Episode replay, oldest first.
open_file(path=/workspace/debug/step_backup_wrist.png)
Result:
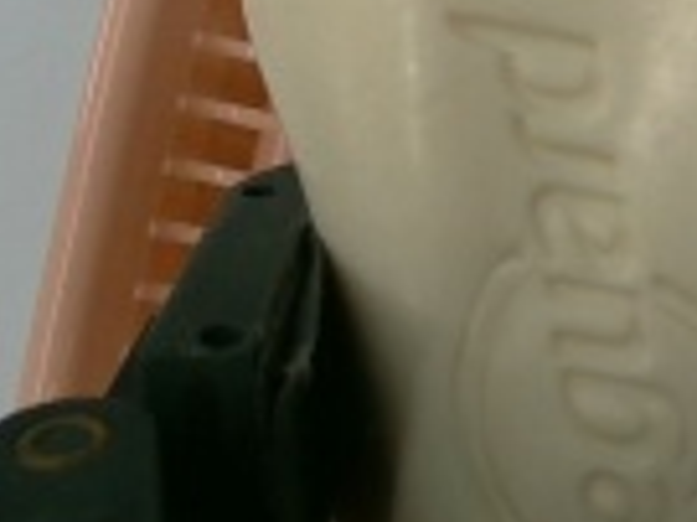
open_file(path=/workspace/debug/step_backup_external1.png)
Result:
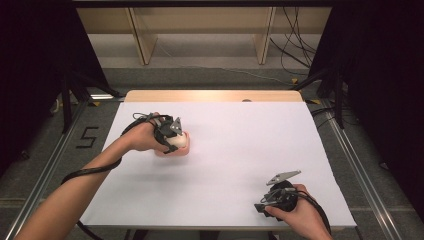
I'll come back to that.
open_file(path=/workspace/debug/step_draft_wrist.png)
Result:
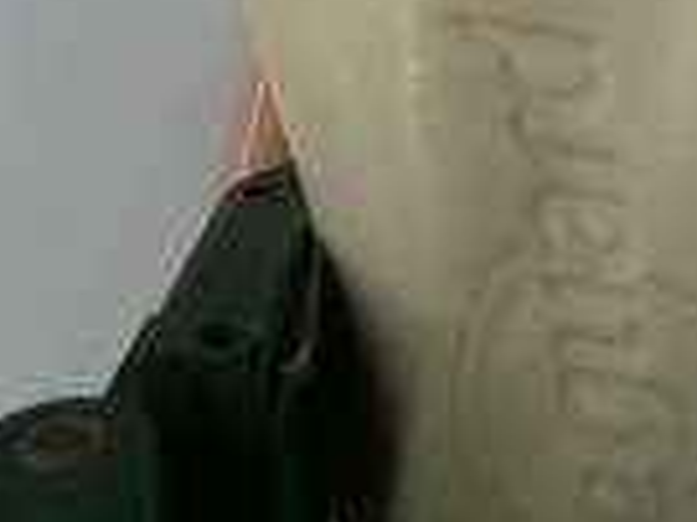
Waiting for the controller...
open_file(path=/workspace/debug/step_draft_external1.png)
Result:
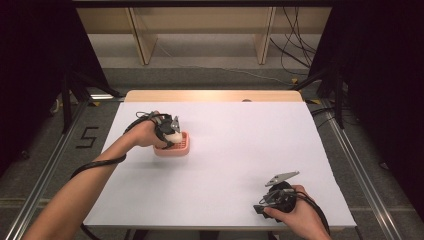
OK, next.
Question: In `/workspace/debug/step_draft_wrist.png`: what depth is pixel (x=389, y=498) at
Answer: 83 mm or so.

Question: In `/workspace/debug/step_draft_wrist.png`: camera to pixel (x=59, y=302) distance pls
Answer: That's 171 mm.

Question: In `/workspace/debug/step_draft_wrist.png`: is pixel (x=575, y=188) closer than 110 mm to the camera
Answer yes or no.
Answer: yes

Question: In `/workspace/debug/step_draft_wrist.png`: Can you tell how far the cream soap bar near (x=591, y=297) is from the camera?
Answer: I'd say 75 mm.

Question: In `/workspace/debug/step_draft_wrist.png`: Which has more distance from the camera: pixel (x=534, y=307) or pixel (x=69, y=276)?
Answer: Looks like pixel (x=69, y=276).

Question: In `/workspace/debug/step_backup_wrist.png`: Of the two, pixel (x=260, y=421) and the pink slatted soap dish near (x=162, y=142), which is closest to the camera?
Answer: Pretty sure it's pixel (x=260, y=421).

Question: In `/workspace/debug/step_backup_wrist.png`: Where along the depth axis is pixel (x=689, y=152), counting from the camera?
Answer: 70 mm from the camera.

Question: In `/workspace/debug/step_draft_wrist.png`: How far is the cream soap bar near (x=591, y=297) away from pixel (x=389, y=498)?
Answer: Around 21 mm, point to point.

